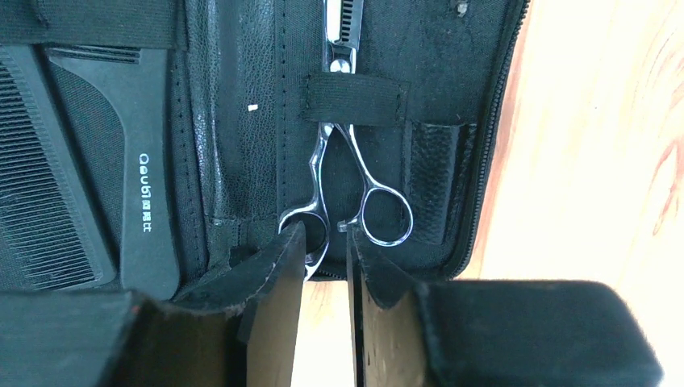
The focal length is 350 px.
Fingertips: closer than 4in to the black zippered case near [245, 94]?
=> yep
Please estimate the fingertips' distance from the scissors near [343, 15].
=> 85mm
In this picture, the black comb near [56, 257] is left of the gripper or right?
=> left
